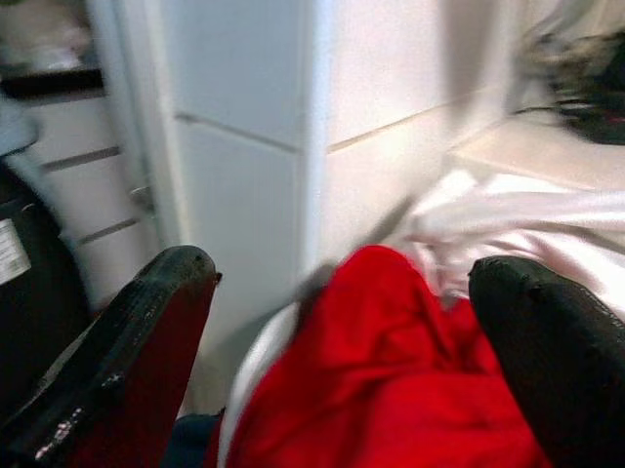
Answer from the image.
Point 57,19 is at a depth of 0.950 meters.
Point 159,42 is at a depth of 0.273 meters.
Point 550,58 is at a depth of 0.525 meters.
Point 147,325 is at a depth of 0.065 meters.
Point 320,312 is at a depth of 0.233 meters.
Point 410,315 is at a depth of 0.226 meters.
